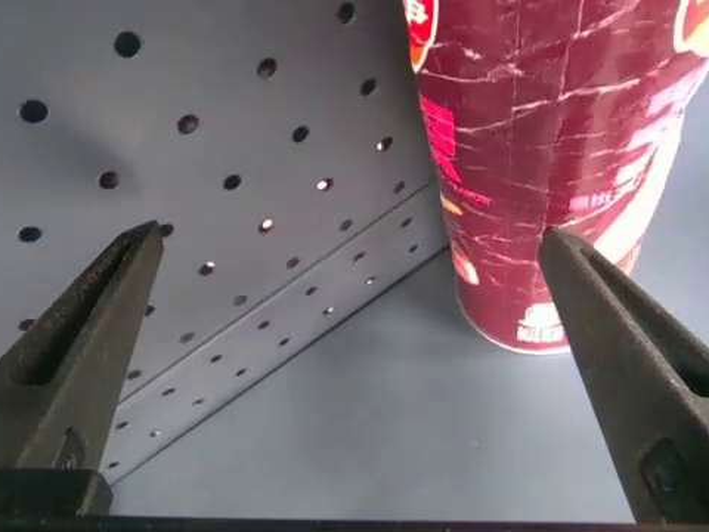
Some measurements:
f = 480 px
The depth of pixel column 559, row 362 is 8.2 inches.
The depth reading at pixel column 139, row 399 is 7.2 inches.
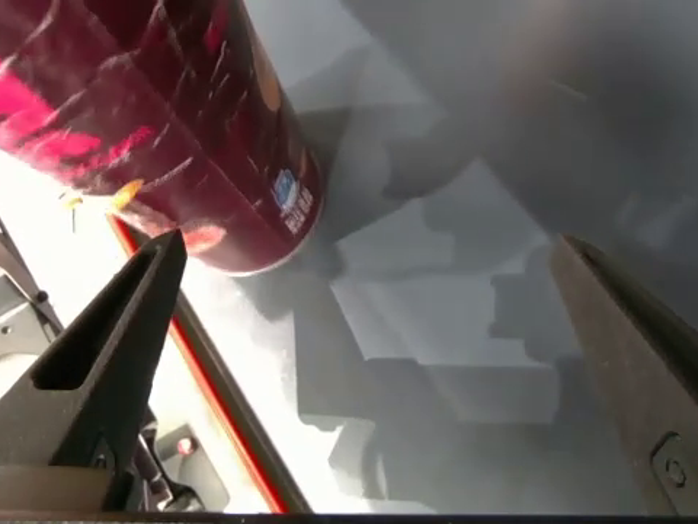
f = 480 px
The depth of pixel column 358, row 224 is 8.3 inches.
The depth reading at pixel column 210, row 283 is 8.3 inches.
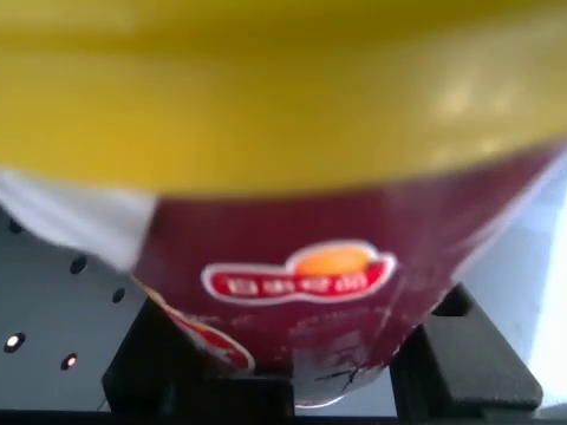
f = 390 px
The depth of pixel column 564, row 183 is 10.2 inches.
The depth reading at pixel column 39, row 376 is 4.0 inches.
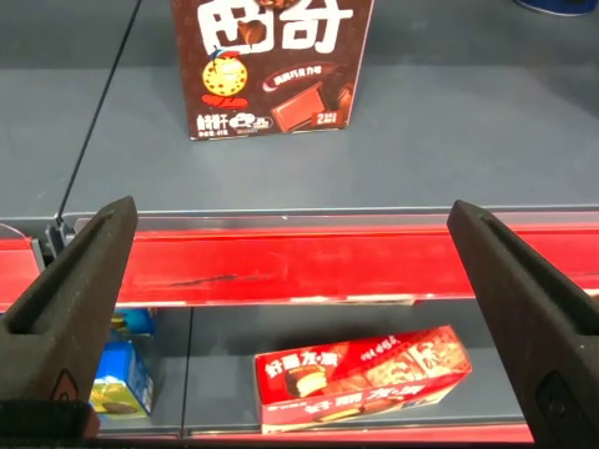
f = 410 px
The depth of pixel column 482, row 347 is 24.2 inches.
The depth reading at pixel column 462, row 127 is 10.2 inches.
